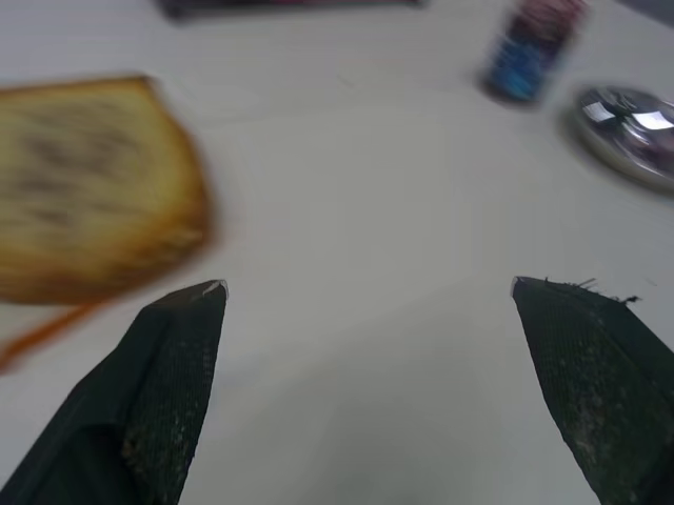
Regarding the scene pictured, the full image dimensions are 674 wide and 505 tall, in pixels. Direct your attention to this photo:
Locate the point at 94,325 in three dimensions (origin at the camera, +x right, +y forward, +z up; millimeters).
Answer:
(-105, 182, -31)

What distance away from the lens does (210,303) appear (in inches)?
3.57

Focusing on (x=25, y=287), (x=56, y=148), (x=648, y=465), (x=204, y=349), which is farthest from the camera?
(x=56, y=148)

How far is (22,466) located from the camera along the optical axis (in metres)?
0.055

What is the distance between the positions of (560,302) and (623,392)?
2.1cm

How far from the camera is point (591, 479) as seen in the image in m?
0.073

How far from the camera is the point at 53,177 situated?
198 millimetres

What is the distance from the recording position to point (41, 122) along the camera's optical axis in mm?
222

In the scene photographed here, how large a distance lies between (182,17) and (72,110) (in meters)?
0.221

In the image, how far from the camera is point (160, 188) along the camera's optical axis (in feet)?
0.672

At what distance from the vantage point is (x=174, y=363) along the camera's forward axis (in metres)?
0.070

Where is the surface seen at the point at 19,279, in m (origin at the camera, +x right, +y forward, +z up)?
(-0.126, 0.166, -0.010)

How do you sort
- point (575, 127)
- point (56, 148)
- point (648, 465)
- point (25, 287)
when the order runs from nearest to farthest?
point (648, 465), point (25, 287), point (56, 148), point (575, 127)

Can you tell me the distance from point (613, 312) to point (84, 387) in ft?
0.284

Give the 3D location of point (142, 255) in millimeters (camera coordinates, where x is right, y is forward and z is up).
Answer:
(-87, 188, 0)

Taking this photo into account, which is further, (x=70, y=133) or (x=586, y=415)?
(x=70, y=133)

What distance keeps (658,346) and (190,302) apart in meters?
0.080

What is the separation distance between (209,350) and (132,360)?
26mm

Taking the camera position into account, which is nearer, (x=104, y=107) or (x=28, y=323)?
(x=28, y=323)

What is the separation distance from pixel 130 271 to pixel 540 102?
393 millimetres

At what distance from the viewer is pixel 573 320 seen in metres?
0.078

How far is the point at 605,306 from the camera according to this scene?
0.074 meters

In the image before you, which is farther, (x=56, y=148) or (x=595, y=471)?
(x=56, y=148)
